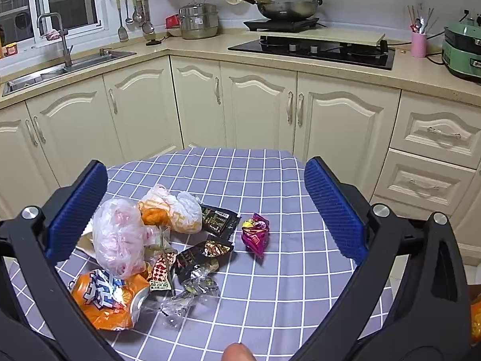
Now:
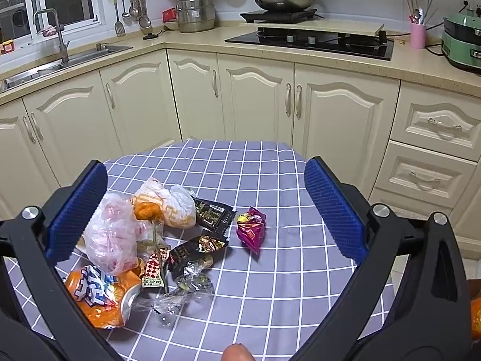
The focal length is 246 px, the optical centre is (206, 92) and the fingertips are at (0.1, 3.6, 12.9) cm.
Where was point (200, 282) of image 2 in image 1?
[207, 285]
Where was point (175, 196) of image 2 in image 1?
[182, 203]
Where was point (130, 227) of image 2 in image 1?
[138, 232]
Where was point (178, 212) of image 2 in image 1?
[185, 217]
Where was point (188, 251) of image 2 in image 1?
[194, 256]
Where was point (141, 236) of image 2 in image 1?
[148, 241]
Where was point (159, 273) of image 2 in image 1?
[166, 276]
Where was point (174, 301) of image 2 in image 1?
[182, 303]
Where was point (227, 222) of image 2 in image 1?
[232, 228]
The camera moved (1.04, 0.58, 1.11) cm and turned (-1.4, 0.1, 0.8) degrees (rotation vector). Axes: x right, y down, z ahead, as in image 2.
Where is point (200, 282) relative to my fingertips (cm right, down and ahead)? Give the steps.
In image 1: (207, 285)
Lens distortion: too large to triangulate
Depth ~ 21.7 cm
Right of the camera ~ -0.6 cm
Down from the camera ~ 21.6 cm
Offset = (right, down, depth) - fingertips = (-0.6, 21.6, 21.7) - (0.1, 3.6, 12.9) = (-0.7, 18.0, 8.8) cm
Is that point where the fingertips would close? no
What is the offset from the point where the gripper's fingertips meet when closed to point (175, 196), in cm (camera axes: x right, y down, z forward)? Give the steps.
In image 1: (182, 203)
Lens distortion: small
With the camera's turn undone = (182, 203) rotated by (1.4, -0.1, -0.8) degrees = (183, 196)
Shift in x = 183 - 175 = 8 px, too small to triangulate
Depth ~ 31.3 cm
Right of the camera ~ -4.2 cm
Down from the camera ~ 14.4 cm
Offset = (right, down, depth) - fingertips = (-4.2, 14.4, 31.3) - (0.1, 3.6, 12.9) = (-4.3, 10.8, 18.4) cm
Is that point where the fingertips would close? no
